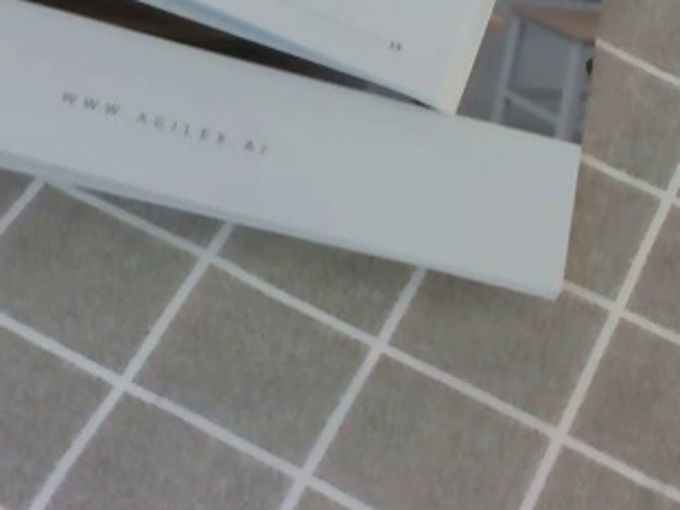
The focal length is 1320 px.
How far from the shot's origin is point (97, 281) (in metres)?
0.328

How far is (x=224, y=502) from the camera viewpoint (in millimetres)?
306

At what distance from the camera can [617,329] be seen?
0.336 meters

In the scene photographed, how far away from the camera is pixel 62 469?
1.003 feet

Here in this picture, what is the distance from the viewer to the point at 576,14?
0.372m

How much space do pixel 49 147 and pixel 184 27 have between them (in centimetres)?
5.0

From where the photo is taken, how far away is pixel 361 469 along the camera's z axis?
312 mm

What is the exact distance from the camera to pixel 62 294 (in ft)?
1.067

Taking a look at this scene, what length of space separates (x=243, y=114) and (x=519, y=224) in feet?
0.250

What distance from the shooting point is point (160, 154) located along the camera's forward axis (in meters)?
0.333

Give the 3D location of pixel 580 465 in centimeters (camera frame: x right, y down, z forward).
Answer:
(5.7, 5.0, 31.8)

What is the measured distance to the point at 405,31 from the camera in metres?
0.356

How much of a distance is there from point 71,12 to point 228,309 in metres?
0.090

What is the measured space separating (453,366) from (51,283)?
3.96 inches

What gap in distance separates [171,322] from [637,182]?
0.131 m

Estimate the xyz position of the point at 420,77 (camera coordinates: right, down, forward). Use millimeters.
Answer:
(22, -47, 351)

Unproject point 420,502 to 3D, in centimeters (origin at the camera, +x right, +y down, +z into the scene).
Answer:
(1.9, 5.7, 31.0)

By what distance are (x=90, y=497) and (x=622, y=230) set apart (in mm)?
152
